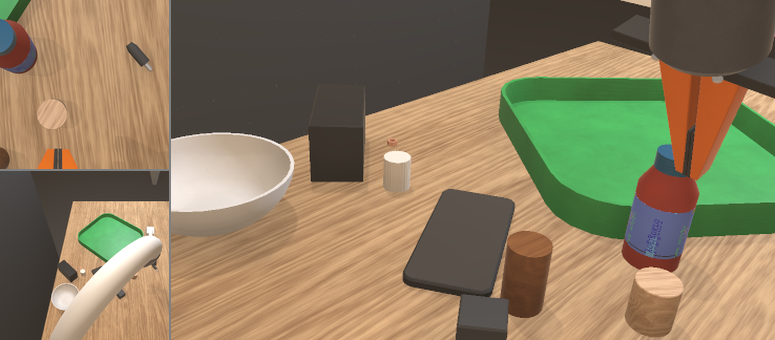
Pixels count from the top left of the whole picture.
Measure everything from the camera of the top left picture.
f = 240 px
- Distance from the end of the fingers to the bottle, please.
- Approx. 10.1 centimetres.
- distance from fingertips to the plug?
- Approx. 17.7 centimetres.
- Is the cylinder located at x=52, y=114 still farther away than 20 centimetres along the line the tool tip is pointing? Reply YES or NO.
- NO.
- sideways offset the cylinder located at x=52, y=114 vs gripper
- Left by 0.7 centimetres.
